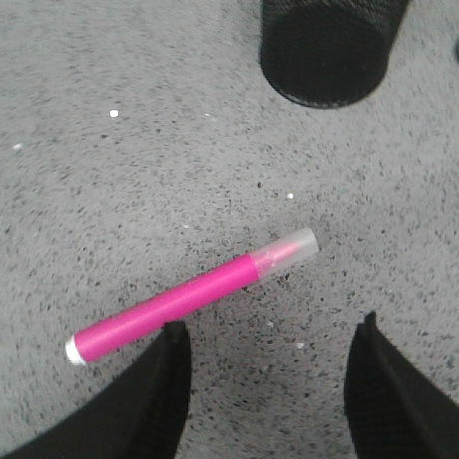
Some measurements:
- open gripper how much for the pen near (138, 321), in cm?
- 1.4 cm
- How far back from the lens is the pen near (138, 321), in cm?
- 23.8 cm
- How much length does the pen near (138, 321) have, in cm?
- 13.4 cm
